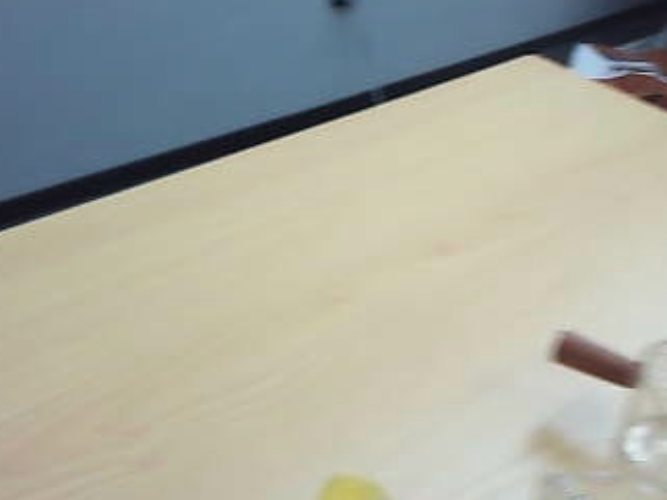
Where along the depth axis is the spot at pixel (455, 453), counting from the camera?
(A) 0.49 m
(B) 2.57 m
(C) 1.48 m
(D) 0.85 m
=> A
What's the depth of the spot at pixel (141, 114) in this frame?
(A) 3.66 m
(B) 2.04 m
=> B
Estimate depth: the spot at pixel (182, 443).
(A) 0.49 m
(B) 0.69 m
=> A
Measure how far the spot at pixel (48, 29) and the spot at pixel (34, 488) are from each other.
(A) 1.50 m
(B) 1.06 m
(C) 2.10 m
=> A
How far is the spot at pixel (25, 116) from me, looking through this camera?
(A) 7.09 m
(B) 2.91 m
(C) 1.86 m
(D) 4.54 m
=> C
Tell me the distance from the viewpoint to the spot at pixel (48, 29).
(A) 0.41 m
(B) 0.86 m
(C) 1.81 m
=> C
Give me the direct distance from the spot at pixel (141, 114) to the spot at pixel (25, 116).
(A) 0.08 m
(B) 0.04 m
(C) 0.26 m
(D) 0.14 m
=> C
